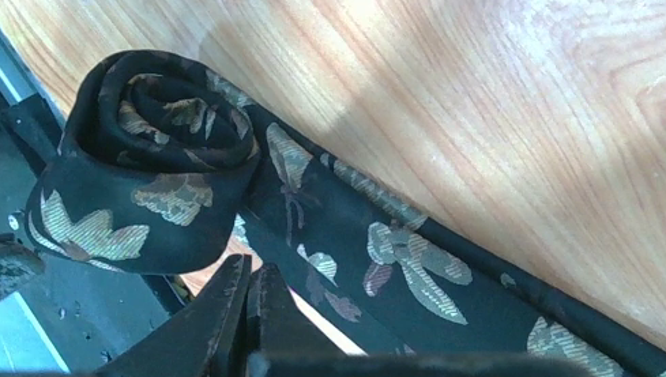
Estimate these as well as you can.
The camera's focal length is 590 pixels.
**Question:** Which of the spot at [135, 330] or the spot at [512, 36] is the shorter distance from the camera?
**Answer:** The spot at [512, 36].

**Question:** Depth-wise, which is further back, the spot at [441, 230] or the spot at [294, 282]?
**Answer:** The spot at [294, 282].

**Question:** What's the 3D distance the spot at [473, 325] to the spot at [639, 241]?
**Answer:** Roughly 1.7 in.

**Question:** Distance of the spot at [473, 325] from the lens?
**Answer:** Roughly 5.9 in.

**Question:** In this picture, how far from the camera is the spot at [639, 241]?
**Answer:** Roughly 5.3 in.

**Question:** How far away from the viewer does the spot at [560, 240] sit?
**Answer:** Roughly 5.7 in.

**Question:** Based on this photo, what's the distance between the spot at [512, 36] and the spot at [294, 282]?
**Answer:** Roughly 3.8 in.

